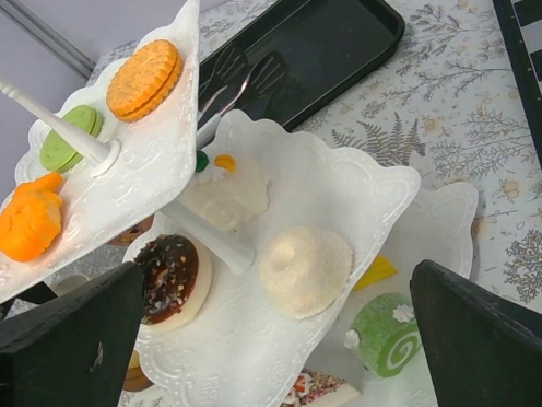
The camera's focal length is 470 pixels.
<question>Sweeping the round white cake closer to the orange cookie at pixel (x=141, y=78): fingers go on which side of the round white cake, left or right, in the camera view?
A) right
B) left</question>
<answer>A</answer>
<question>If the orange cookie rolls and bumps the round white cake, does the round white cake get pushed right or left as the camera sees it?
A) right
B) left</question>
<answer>A</answer>
